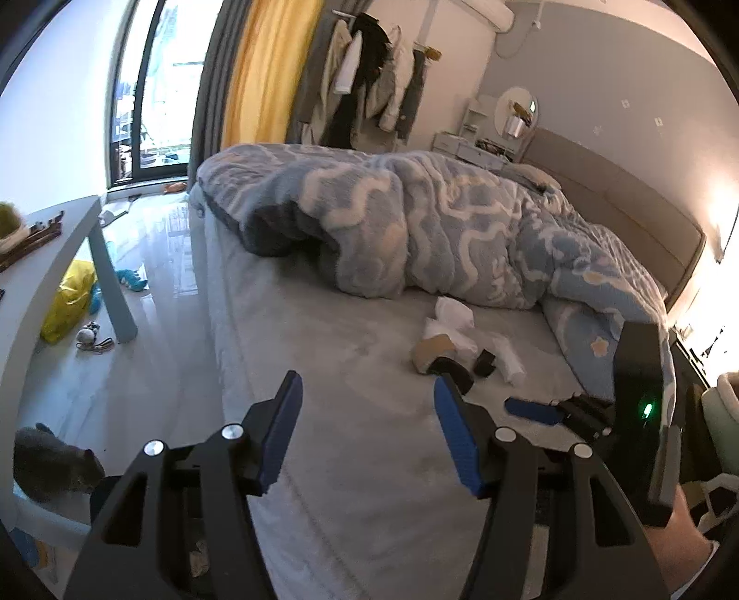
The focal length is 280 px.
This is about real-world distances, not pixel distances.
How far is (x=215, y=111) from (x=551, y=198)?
204.2 centimetres

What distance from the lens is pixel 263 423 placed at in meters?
0.079

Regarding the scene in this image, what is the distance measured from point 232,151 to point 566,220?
172.9cm

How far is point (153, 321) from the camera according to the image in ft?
2.415

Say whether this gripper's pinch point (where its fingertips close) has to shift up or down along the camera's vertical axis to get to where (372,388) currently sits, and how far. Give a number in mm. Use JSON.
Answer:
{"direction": "down", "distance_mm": 42}

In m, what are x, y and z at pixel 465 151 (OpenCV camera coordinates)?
(0.805, -1.270, 1.980)

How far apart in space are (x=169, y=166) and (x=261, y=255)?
200.1 centimetres

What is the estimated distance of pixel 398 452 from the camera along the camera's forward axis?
20.8 centimetres

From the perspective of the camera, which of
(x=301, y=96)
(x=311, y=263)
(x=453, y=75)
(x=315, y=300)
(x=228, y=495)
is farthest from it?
(x=453, y=75)

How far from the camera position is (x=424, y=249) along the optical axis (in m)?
0.365

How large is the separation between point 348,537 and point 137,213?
73.28 inches

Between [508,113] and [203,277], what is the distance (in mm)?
2540

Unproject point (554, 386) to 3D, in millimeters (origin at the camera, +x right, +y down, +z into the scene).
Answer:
(265, 114, 326)

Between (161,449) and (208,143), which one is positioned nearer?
(161,449)

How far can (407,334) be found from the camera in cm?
33.9

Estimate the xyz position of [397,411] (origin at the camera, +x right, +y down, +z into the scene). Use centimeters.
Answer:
(2.7, 9.4, 24.2)

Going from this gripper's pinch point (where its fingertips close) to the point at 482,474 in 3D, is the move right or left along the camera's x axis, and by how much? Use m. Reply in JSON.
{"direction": "right", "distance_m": 0.031}

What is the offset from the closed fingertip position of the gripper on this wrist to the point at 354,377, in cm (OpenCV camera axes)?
(-1.2, 3.2, 13.0)

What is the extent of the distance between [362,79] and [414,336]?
173.1 cm

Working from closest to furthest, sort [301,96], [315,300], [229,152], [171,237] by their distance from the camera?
[315,300] < [229,152] < [171,237] < [301,96]

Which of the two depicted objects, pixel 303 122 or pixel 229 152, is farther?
pixel 303 122

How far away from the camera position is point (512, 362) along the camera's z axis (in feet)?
1.004

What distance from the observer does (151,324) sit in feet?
2.382

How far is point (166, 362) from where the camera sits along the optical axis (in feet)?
2.144

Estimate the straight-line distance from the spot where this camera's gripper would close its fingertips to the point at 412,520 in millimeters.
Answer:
132

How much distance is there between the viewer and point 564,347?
395 millimetres

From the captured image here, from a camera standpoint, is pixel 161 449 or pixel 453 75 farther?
pixel 453 75
